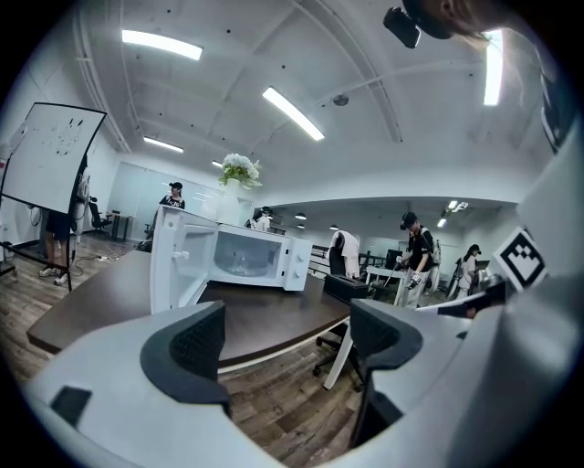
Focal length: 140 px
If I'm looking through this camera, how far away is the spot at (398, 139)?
2.12 metres.
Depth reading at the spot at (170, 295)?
0.17 metres.
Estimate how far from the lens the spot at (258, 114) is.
2.70 metres.
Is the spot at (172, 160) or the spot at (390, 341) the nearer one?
The spot at (390, 341).
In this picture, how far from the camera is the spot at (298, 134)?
3.11 metres.
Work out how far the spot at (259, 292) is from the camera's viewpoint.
0.55 metres.
